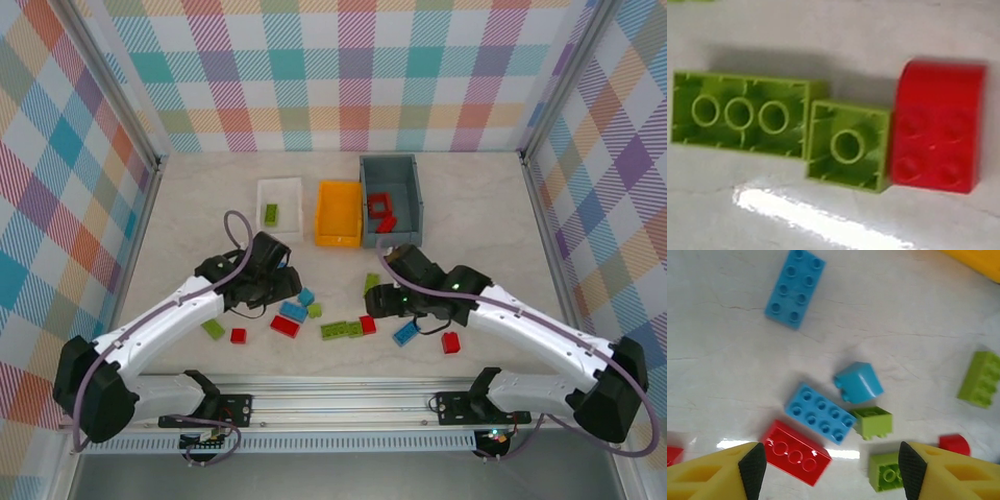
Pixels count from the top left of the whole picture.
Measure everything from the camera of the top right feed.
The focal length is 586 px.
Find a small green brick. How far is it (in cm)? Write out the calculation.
Location: (850, 145)
Endpoints: (844, 185), (854, 105)
Apparent size = sqrt((854 - 844)^2 + (185 - 105)^2) = 81 px
Actual size: about 3.1 cm
Distance = focal length * actual size / apparent size = 586 * 3.1 / 81 = 22.4 cm
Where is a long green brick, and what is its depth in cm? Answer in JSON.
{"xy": [750, 113], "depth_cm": 23.6}
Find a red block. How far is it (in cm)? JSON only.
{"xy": [938, 125], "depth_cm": 21.8}
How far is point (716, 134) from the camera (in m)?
0.249
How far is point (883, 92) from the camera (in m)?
0.243
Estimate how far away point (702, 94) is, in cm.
24.9
